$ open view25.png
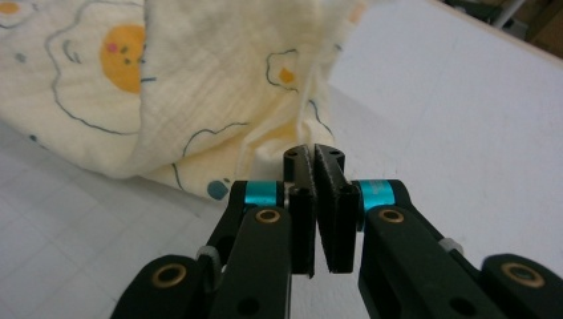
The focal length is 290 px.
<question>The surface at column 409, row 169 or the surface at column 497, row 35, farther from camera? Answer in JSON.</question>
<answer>{"estimate": "surface at column 497, row 35"}</answer>
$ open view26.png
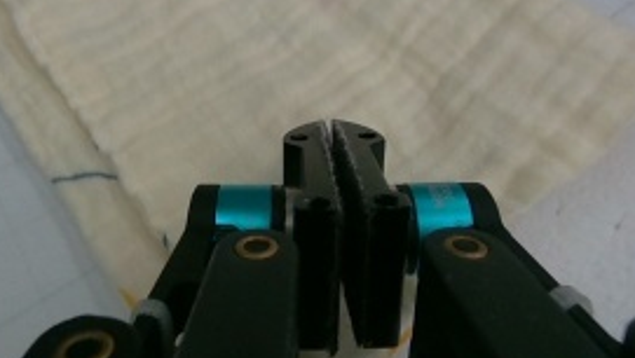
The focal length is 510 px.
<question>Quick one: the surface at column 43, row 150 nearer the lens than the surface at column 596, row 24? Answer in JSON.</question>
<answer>{"estimate": true}</answer>
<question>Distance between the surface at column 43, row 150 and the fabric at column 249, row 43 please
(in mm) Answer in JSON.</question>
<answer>{"estimate_mm": 66}</answer>
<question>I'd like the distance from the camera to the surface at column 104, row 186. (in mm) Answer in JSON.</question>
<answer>{"estimate_mm": 125}</answer>
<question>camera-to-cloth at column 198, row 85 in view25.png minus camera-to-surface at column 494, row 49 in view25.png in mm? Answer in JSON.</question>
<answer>{"estimate_mm": -166}</answer>
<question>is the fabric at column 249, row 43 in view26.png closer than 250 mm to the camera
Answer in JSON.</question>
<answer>{"estimate": true}</answer>
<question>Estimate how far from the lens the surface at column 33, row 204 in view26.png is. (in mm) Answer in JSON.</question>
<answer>{"estimate_mm": 122}</answer>
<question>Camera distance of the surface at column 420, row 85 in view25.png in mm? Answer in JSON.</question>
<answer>{"estimate_mm": 240}</answer>
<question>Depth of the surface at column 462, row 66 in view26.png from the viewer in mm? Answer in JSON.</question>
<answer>{"estimate_mm": 151}</answer>
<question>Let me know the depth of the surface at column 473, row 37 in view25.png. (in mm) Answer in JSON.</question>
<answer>{"estimate_mm": 306}</answer>
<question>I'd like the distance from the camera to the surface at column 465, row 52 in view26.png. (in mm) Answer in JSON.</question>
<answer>{"estimate_mm": 154}</answer>
